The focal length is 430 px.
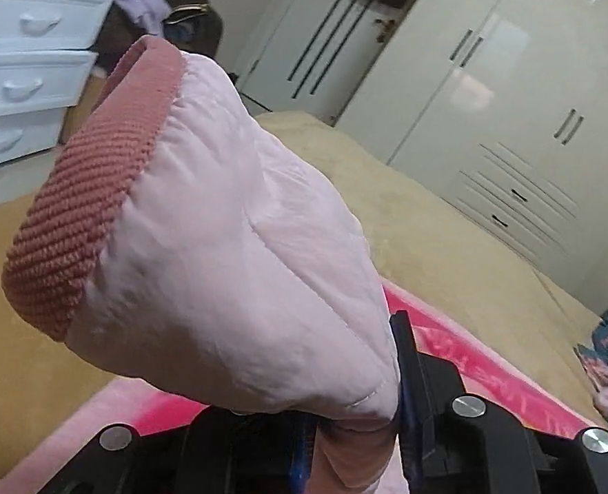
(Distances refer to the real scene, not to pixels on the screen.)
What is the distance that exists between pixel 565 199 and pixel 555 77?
79.2 cm

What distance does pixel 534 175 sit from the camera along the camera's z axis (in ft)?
7.719

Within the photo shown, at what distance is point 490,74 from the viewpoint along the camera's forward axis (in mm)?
2201

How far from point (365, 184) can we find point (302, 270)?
4.025ft

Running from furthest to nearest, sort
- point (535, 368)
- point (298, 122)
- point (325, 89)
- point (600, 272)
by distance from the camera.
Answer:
point (325, 89), point (600, 272), point (298, 122), point (535, 368)

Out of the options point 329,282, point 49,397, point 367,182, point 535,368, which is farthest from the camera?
point 367,182

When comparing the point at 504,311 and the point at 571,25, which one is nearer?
the point at 504,311

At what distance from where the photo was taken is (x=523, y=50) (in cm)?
208.0

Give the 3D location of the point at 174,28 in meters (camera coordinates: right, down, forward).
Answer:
(-0.617, -0.972, 1.685)

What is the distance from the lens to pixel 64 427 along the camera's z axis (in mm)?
282

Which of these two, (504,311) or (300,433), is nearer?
(300,433)

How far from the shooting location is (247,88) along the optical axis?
326.0 cm

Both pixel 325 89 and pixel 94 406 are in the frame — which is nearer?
pixel 94 406

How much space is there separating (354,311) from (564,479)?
2.05 inches

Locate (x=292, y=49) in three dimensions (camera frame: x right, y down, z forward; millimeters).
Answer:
(-117, -1524, 3046)

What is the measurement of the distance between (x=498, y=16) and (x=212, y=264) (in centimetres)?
266.1

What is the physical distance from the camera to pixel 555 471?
5.9 centimetres

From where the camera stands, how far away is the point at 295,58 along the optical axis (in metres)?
3.069

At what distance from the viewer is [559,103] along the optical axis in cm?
213.4

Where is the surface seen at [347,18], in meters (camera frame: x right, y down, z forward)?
(0.291, -1.696, 2.833)

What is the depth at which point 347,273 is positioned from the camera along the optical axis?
0.078 metres

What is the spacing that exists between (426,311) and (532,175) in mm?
2085

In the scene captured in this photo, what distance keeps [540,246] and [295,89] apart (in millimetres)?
2159
